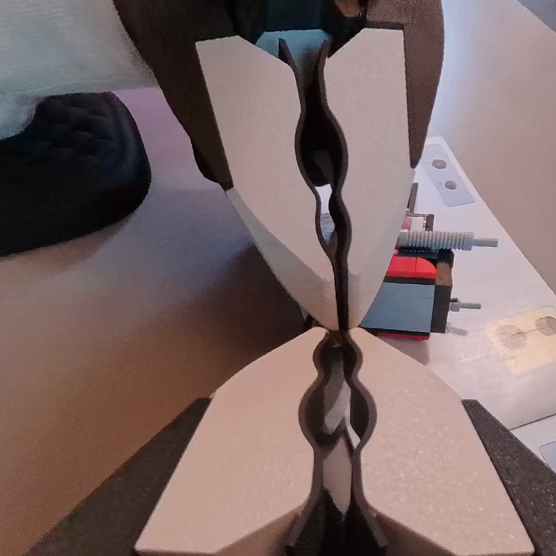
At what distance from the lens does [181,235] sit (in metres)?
0.240

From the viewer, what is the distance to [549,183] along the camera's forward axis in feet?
0.844

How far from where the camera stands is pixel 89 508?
6.9 cm

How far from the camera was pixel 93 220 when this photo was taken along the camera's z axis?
0.240 metres

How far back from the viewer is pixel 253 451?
7.8 cm

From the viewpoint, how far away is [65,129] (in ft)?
0.876

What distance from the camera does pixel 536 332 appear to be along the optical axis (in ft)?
0.607

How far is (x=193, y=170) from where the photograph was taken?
10.83 inches
